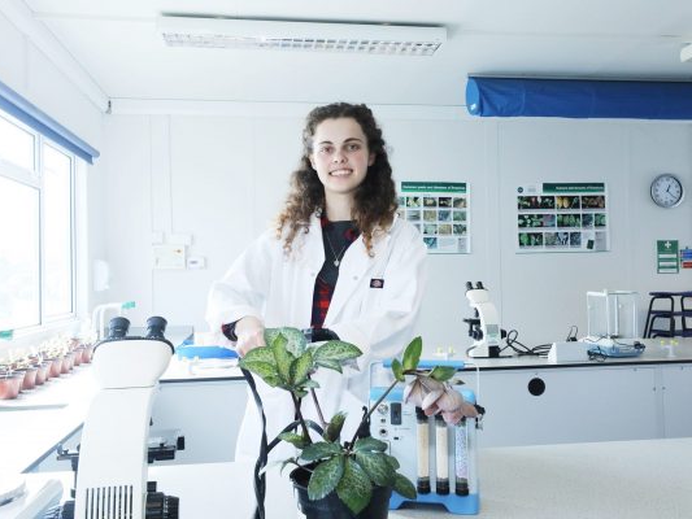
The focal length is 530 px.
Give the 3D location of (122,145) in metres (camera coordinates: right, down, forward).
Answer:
(-1.94, -0.99, 4.60)

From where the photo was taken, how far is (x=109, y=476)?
692 millimetres

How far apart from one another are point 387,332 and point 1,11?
278 cm

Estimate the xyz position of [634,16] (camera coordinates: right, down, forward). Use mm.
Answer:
(1777, -1501, 3278)

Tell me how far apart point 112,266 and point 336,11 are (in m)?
2.89

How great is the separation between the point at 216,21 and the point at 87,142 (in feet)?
5.49

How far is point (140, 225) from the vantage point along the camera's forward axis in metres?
4.63

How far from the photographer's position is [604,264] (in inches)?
202

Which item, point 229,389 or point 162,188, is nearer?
point 229,389

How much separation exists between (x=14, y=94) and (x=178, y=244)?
6.98 ft

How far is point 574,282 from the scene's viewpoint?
16.7 feet

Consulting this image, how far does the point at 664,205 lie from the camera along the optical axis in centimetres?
516

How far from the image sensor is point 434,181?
498 cm

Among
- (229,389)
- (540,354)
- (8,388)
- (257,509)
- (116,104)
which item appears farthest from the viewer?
(116,104)

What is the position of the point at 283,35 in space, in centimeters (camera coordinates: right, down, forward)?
(-38, -135, 320)

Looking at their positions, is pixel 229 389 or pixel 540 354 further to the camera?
pixel 540 354

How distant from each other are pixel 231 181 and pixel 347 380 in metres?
3.58

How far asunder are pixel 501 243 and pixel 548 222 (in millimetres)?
503

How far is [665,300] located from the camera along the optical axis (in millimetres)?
5176

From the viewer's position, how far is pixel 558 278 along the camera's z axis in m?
5.09

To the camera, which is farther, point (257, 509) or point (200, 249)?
point (200, 249)

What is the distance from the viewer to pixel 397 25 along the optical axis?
331 cm

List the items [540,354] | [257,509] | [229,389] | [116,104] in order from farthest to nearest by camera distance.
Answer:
1. [116,104]
2. [540,354]
3. [229,389]
4. [257,509]
